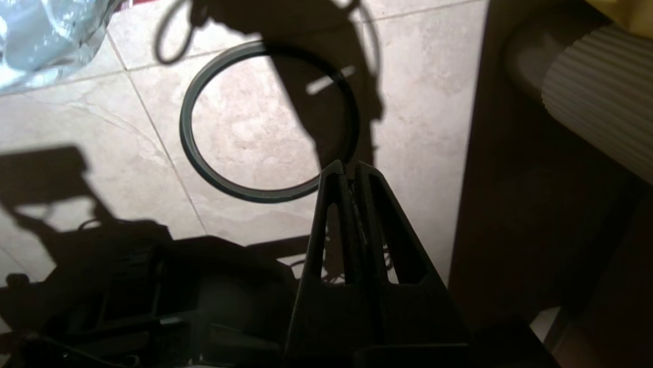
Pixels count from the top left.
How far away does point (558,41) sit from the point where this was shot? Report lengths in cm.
I'd say 45.0 cm.
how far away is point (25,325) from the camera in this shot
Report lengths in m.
I'd estimate 0.677 m.
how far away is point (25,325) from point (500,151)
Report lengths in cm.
Looks like 96.2 cm.
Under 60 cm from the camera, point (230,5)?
yes
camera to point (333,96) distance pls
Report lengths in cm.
Its depth is about 52.3 cm.
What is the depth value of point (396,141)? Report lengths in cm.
59.4 cm from the camera.
